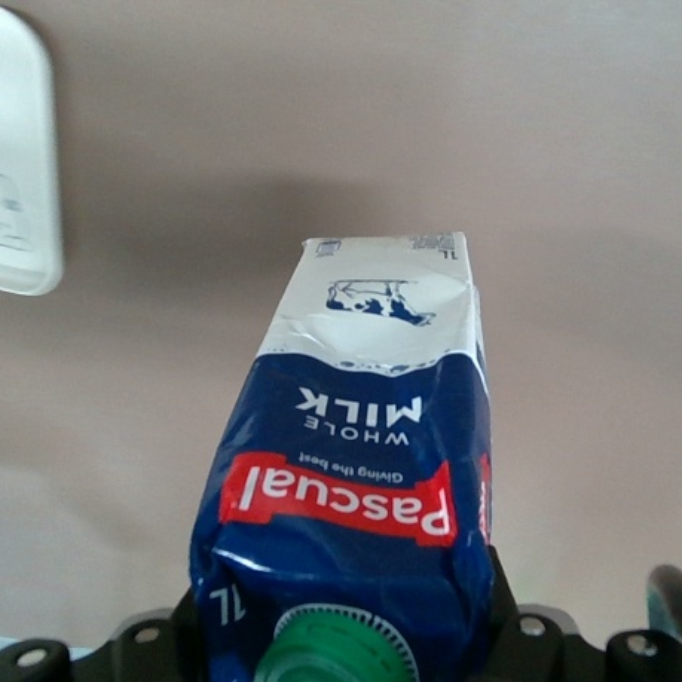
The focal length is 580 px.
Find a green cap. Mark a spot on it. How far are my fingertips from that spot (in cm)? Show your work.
Where the fingertips would meet: at (355, 568), depth ≈ 16.4 cm
Green cap: at (327, 661), depth ≈ 10.5 cm
Forward = object depth - fingertip depth = 10.5 - 16.4 = -5.9 cm
Right of the fingertips ≈ -0.1 cm
Down from the fingertips ≈ -0.4 cm
Total distance = √(forward² + right² + down²) = √((-5.9)² + (-0.1)² + (-0.4)²) = 5.9 cm
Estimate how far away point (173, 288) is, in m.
0.498
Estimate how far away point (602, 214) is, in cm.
44.3
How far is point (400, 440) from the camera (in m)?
0.138
